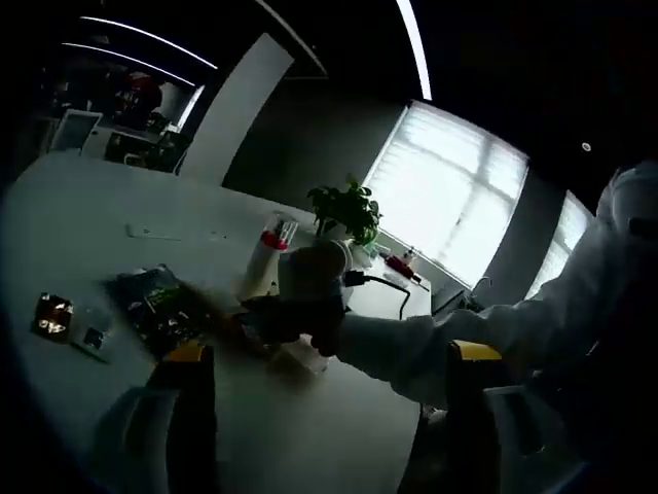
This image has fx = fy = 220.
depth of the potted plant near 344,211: 1.01 m.
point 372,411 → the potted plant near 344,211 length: 0.87 m.
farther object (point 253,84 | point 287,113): Point 287,113.
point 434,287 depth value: 2.14 m.
